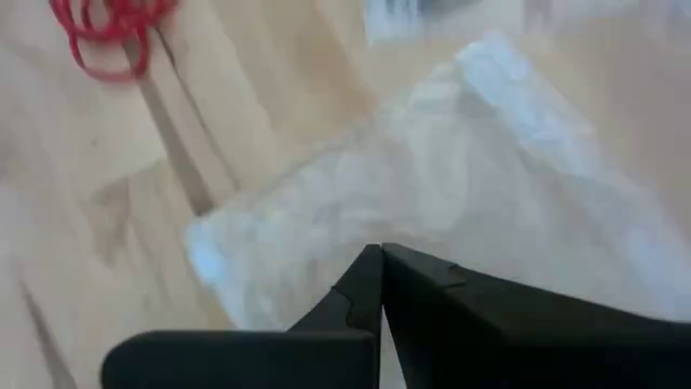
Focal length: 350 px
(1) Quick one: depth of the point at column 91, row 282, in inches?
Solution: In this image, the depth of the point at column 91, row 282 is roughly 5.3 inches.
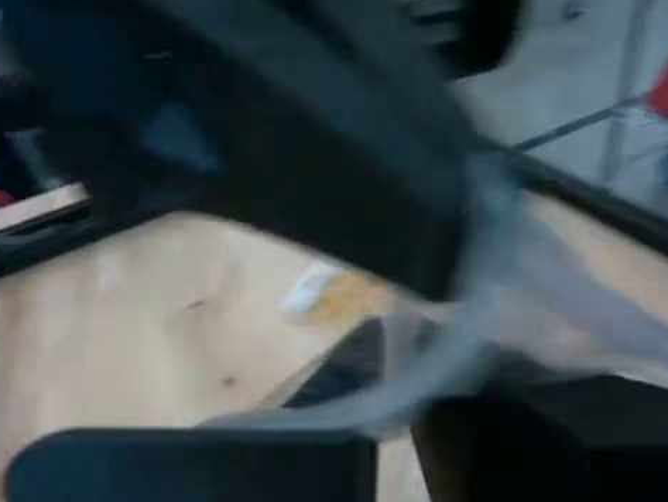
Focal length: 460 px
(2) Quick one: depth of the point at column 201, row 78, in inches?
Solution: In this image, the depth of the point at column 201, row 78 is roughly 2.2 inches.
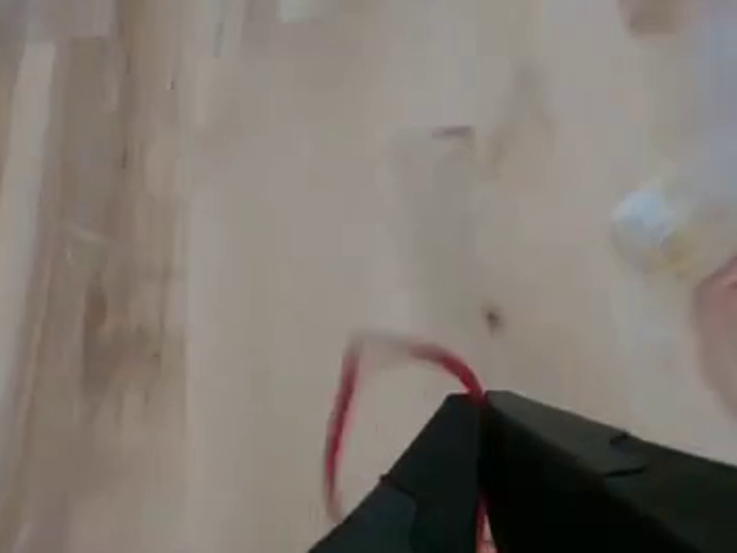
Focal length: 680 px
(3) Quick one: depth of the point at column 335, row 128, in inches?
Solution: In this image, the depth of the point at column 335, row 128 is roughly 12.9 inches.
